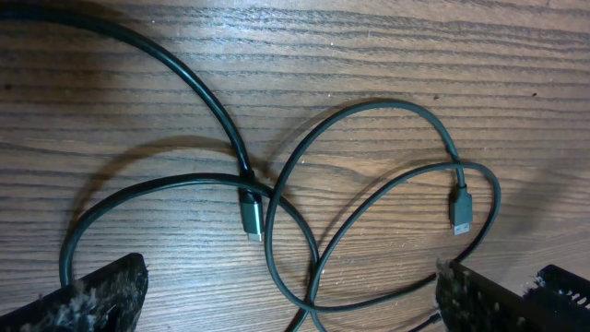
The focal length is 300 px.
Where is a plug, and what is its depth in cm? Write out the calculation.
Pixel: (459, 197)
Edge pixels: (449, 210), (472, 210)
Size in pixels = 472 - 449 = 23 px
Actual size ≈ 1.7 cm
Depth = focal length × actual size / size in pixels = 300 × 1.7 / 23 = 22.2 cm
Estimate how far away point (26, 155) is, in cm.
11.1
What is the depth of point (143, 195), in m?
0.13
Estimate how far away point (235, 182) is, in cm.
13.6
